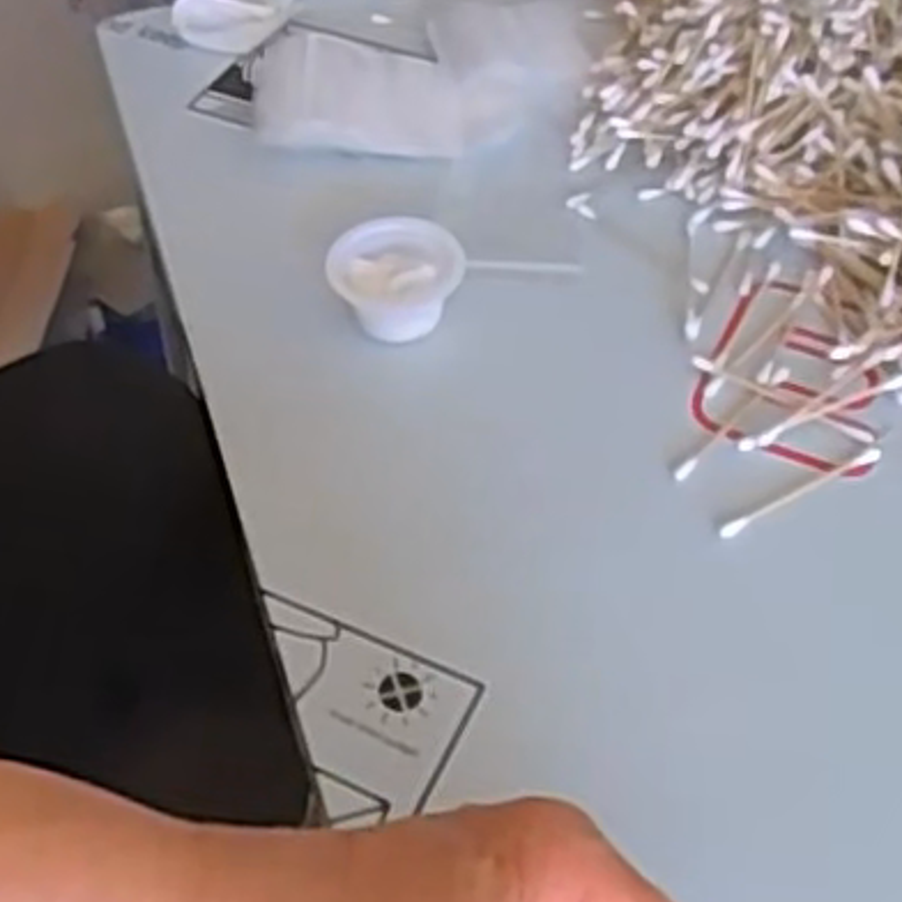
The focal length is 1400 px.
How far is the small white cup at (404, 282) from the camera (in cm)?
57.2
